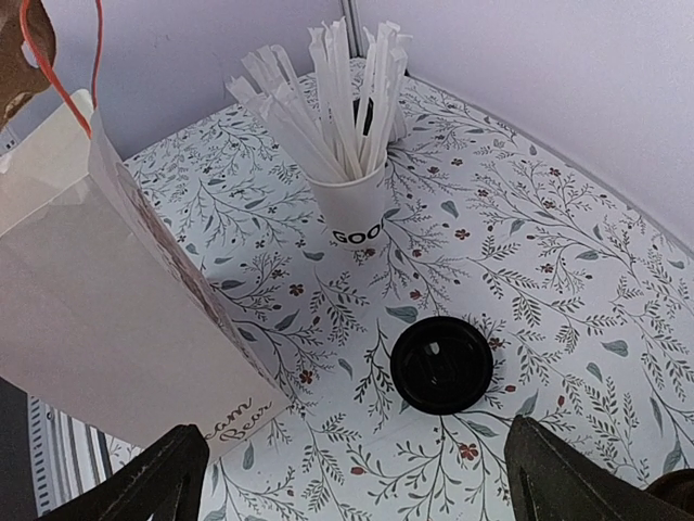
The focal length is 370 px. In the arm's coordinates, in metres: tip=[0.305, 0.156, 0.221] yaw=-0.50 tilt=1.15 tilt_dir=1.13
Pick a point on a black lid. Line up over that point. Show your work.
Black lid: at (441, 364)
Where the gripper would land: (389, 494)
Gap right in the picture ≈ 0.054 m
Gap up in the picture ≈ 0.110 m
Picture right, in the arm's axes = (cos(yaw), sin(yaw)) = (cos(-0.50), sin(-0.50)) = (0.878, -0.479)
Picture up, in the arm's axes = (-sin(yaw), cos(yaw)) = (0.479, 0.878)
Move = gap right × picture right + gap up × picture up = 0.054 × (0.878, -0.479) + 0.110 × (0.479, 0.878) = (0.100, 0.071) m
New position = tip + move = (0.305, 0.156) + (0.100, 0.071) = (0.405, 0.227) m
Distance to move = √(0.100² + 0.071²) = 0.123 m
Lined up already (within 0.02 m)? 0.123 ≥ 0.02, so no
